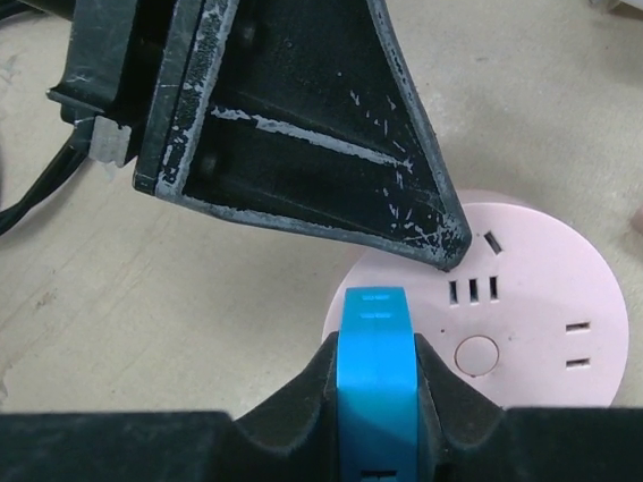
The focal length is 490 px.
**Depth reading at the spot at pixel (407,166) (m)?**
Around 0.12 m

**Does the camera see the spot at pixel (93,272) from a shorter distance than the spot at pixel (402,454)?**
Nope

**By what amount is the spot at pixel (20,133) deeper than the spot at pixel (543,33) (m)?**
Around 0.12 m

**depth of the spot at pixel (214,24)
(in m)**
Around 0.09 m

**How far does the camera sit from the spot at pixel (396,16) (m)?**
Around 0.25 m

**In the actual world, the spot at pixel (396,16) is how far from the spot at pixel (402,454) (m)?**
Around 0.22 m

